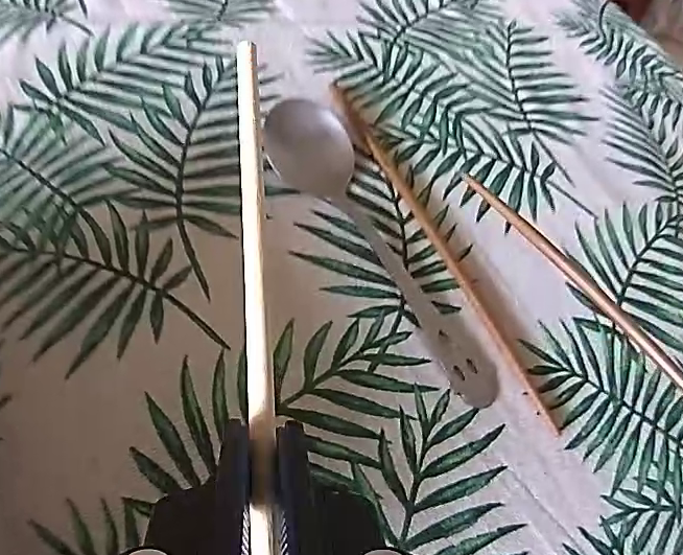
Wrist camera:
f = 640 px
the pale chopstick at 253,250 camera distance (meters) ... 0.148
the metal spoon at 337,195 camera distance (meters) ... 0.294
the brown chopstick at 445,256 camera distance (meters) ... 0.284
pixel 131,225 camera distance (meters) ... 0.263
